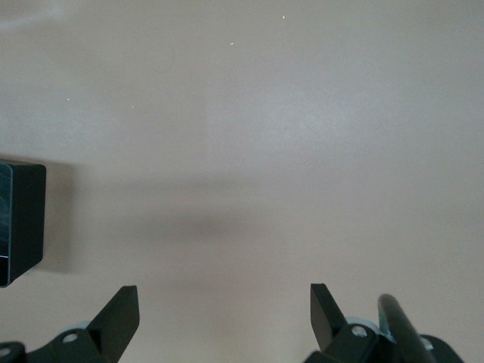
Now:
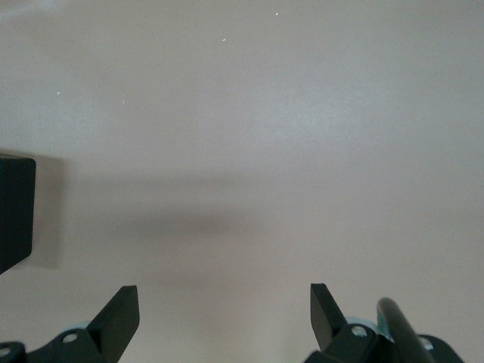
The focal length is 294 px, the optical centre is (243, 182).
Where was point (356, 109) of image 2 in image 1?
[364, 109]
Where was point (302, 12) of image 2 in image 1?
[308, 15]
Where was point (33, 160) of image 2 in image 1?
[44, 166]
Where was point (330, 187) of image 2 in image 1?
[339, 188]
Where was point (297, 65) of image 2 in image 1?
[304, 67]
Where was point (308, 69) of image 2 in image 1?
[315, 71]
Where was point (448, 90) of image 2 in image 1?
[454, 89]
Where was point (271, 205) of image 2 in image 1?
[280, 206]
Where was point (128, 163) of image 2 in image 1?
[137, 168]
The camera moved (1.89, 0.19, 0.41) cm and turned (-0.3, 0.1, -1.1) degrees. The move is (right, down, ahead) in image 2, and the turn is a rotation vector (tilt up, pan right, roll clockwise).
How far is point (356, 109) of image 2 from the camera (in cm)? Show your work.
In image 1: (364, 109)
Lens distortion: small
Without the rotation = (364, 109) rotated by (0.3, -0.1, 1.1) degrees = (365, 110)
Shift in x = 365 − 356 = 9 px, too small to triangulate
Depth ≈ 58.2 cm
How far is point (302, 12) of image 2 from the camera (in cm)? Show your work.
In image 1: (308, 15)
Lens distortion: small
Without the rotation = (308, 15) rotated by (0.3, -0.1, 1.1) degrees = (311, 14)
Shift in x = 311 − 302 = 9 px, too small to triangulate
Depth ≈ 56.2 cm
